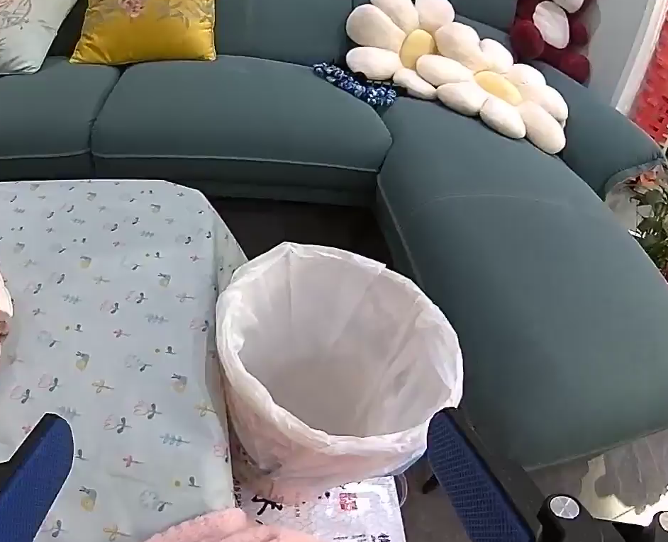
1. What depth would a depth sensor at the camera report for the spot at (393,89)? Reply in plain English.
I'd say 125.7 centimeters.
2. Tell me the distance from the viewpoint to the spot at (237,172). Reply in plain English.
It's roughly 97.8 centimeters from the lens.
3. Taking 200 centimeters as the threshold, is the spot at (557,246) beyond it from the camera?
no
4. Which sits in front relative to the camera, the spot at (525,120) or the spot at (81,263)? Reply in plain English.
Looks like the spot at (81,263).
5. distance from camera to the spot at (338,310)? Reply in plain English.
The depth is 56.6 centimeters.
